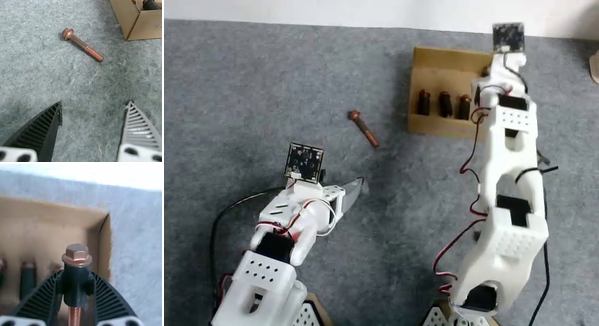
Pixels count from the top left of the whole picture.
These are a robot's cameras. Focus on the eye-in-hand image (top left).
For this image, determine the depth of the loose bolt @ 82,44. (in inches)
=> 9.2 inches.
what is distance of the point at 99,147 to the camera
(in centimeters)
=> 16.9 centimeters.
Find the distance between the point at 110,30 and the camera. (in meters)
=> 0.263 meters.
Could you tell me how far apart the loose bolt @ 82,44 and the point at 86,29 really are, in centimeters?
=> 4.3 centimeters.
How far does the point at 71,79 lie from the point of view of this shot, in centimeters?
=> 21.0 centimeters.
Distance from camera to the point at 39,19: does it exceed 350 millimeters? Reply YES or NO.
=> NO.
